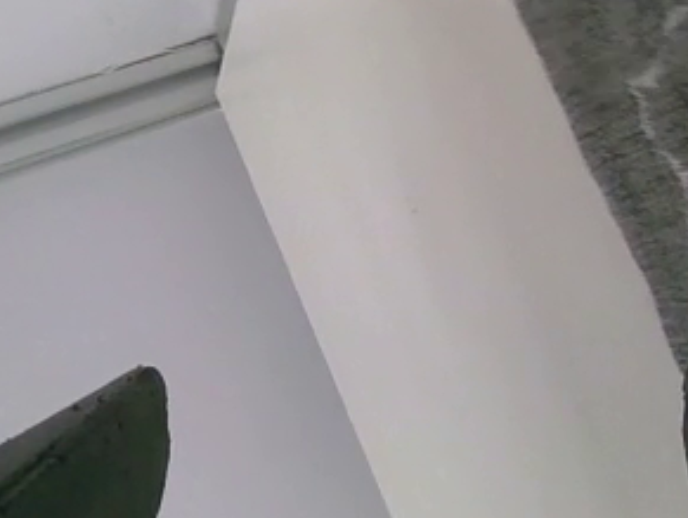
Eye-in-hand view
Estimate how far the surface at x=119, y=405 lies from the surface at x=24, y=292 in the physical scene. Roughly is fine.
approx 15in
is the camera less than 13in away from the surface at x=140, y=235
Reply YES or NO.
NO
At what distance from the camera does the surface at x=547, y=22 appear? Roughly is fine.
About 6in.
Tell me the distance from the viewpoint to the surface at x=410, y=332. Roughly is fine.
Around 12in.
